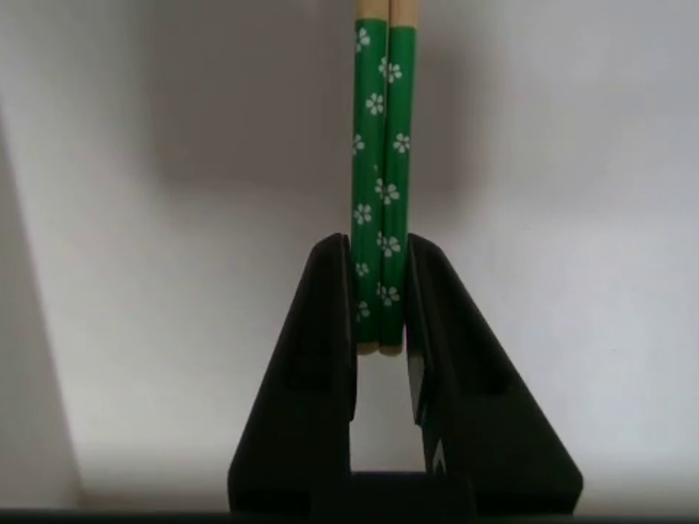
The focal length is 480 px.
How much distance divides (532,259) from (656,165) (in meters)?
0.046

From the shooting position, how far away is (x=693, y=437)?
189 mm

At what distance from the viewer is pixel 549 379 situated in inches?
7.05

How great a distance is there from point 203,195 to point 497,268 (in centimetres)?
10.0

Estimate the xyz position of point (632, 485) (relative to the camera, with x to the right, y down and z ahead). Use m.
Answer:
(0.116, 0.092, 0.197)

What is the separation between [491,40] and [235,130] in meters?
0.079

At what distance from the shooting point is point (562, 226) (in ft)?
0.515

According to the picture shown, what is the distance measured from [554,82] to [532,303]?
73 millimetres

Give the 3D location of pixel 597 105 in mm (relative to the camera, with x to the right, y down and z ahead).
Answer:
(73, -46, 142)

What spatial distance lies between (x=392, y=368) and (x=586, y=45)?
0.387 feet

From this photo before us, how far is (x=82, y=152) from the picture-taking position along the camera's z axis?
0.473ft

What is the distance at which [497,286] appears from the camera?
0.165 metres

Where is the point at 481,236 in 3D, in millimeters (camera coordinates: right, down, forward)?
(43, -8, 158)

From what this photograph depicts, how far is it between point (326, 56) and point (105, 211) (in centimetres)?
8.5

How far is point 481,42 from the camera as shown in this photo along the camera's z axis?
5.33 inches

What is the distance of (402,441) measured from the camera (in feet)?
0.602

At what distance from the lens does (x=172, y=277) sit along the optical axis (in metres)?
0.161

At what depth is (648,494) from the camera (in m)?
0.199
